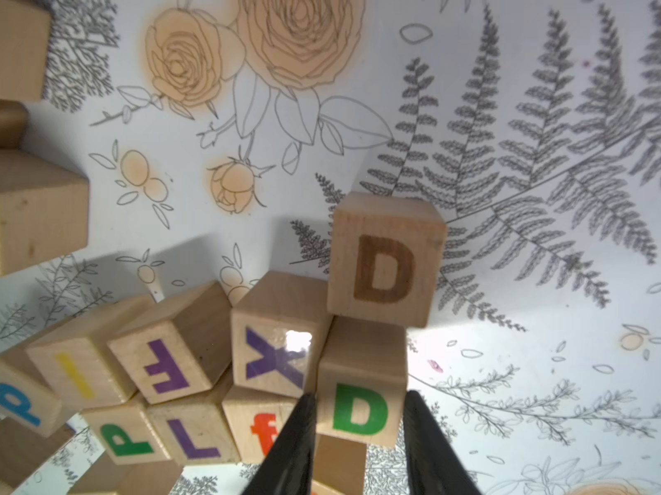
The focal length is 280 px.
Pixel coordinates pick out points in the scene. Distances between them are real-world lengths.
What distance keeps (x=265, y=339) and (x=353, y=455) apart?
0.239 feet

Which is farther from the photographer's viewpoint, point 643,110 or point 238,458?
point 238,458

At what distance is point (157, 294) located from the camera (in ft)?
0.43

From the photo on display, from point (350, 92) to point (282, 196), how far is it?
0.04m

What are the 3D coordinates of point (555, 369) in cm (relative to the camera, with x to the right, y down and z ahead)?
(9.2, 4.7, 10.5)

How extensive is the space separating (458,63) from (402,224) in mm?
52

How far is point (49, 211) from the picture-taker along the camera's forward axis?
4.30 inches

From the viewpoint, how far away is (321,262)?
111mm

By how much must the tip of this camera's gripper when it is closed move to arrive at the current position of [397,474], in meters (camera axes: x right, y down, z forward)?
(0.026, 0.059, 0.046)

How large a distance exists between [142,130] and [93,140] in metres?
0.02

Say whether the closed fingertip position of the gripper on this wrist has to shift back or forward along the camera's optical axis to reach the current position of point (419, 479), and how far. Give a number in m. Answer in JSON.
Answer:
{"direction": "back", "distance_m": 0.018}

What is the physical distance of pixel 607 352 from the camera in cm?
9.9

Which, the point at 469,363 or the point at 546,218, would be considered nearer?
the point at 546,218

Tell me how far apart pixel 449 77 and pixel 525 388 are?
0.12 m

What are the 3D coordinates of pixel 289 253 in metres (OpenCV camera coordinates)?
(-0.016, 0.002, 0.112)

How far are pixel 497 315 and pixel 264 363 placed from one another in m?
0.09

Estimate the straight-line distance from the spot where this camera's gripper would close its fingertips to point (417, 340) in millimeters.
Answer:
36

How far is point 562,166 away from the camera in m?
0.08

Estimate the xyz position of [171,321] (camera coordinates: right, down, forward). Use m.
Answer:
(-0.053, 0.023, 0.098)

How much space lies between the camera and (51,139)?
0.382ft

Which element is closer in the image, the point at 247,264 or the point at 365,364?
the point at 365,364

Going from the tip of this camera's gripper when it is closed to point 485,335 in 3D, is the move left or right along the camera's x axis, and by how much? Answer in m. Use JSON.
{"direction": "right", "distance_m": 0.053}

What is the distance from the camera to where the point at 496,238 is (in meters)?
0.09

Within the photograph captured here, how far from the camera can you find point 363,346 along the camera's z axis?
9.6cm

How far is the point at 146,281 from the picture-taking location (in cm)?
13.0
